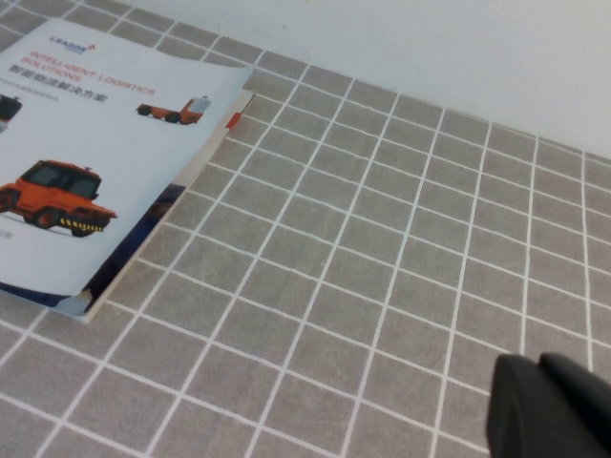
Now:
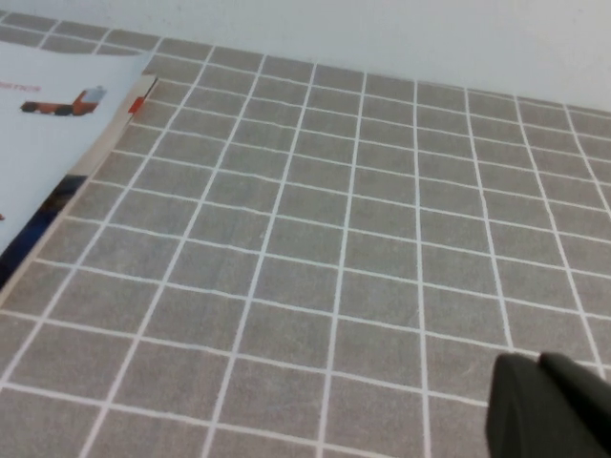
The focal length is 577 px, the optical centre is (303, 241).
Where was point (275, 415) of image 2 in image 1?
[309, 428]
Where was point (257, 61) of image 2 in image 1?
[345, 85]
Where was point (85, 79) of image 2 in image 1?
[193, 87]
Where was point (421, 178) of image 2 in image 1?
[474, 227]
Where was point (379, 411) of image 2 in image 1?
[394, 440]
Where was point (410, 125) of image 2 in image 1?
[476, 169]
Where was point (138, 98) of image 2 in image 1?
[236, 113]
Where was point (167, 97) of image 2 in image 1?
[260, 114]
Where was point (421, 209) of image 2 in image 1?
[468, 258]
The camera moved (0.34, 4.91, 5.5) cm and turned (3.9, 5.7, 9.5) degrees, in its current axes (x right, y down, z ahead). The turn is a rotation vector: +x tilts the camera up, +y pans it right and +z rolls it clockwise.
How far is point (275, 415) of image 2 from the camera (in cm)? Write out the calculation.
Same point in image 1: (309, 428)
Lens distortion: small
Corrected for the turn = (309, 428) rotated by (-3.9, -5.7, -9.5) degrees = (286, 474)
Disparity in y = 474 - 415 = 59 px
Pixels from centre = 474 - 241 = 233 px
Depth = (focal length · move down - pixels from centre · move ahead) / disparity = (577 · 4.91 - 233 · 5.5) / 59 = (2833.07 - 1281.5) / 59 = 1551.57 / 59 = 26.3 cm
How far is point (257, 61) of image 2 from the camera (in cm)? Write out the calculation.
Same point in image 1: (345, 85)
Lens distortion: small
Corrected for the turn = (345, 85) rotated by (-3.9, -5.7, -9.5) degrees = (265, 126)
Disparity in y = 126 - 61 = 65 px
Pixels from centre = 126 - 241 = -115 px
Depth = (focal length · move down - pixels from centre · move ahead) / disparity = (577 · 4.91 - (-115) · 5.5) / 65 = (2833.07 - (-632.5)) / 65 = 3465.57 / 65 = 53.3 cm
